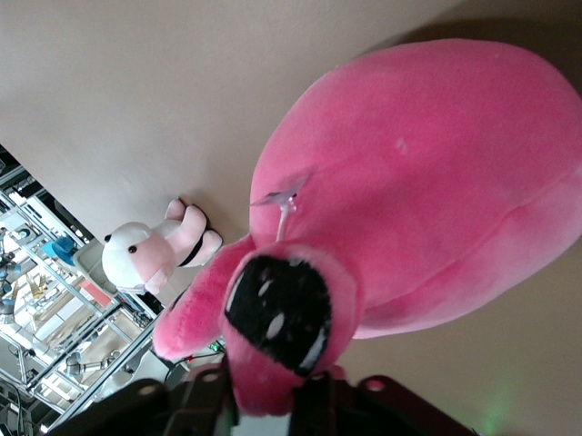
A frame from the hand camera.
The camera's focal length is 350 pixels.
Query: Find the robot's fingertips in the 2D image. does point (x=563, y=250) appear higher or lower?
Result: higher
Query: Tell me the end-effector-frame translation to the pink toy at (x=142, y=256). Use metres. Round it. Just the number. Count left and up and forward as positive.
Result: +0.21, -0.04, +0.36
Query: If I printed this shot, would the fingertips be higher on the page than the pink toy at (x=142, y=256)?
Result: no
